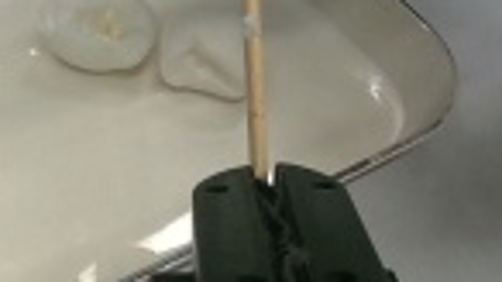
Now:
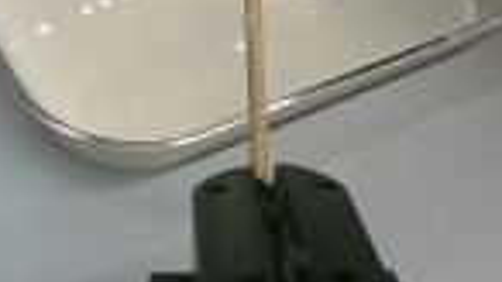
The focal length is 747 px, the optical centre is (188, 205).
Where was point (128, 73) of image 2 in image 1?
[28, 208]
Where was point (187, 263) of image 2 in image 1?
out of view
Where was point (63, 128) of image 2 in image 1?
out of view
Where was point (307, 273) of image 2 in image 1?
on the gripper
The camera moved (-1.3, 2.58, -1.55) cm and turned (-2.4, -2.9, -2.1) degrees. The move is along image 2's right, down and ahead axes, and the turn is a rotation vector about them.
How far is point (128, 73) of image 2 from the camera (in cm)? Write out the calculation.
In image 1: (28, 208)
Lens distortion: small
Without the rotation = (28, 208) rotated by (2.4, 2.9, 2.1) degrees = (68, 172)
Disparity in y = 172 − 73 = 99 px
Pixels from centre = 172 − 205 = -33 px
Depth = (focal length × move down − pixels from centre × move ahead) ÷ disparity = (747 × 2.58 − (-33) × (-1.55)) ÷ 99 = (1927.26 − 51.15) ÷ 99 = 1876.11 ÷ 99 = 19.0 cm
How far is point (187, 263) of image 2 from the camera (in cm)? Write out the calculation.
In image 1: out of view, so can't triangulate
Depth by eye ≈ 16.5 cm
